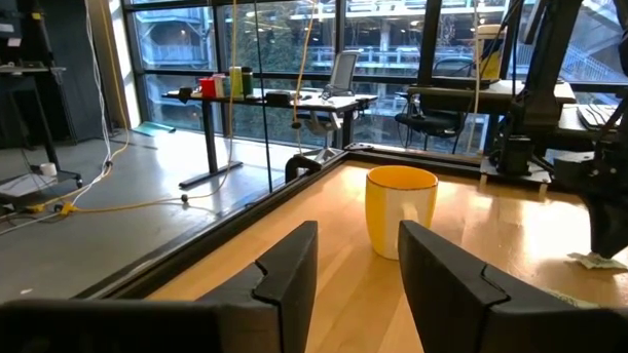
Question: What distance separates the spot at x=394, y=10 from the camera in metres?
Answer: Roughly 2.90 meters

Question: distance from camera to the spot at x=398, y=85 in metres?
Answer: Roughly 3.05 meters

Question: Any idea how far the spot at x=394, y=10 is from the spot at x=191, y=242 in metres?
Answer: Roughly 3.03 meters

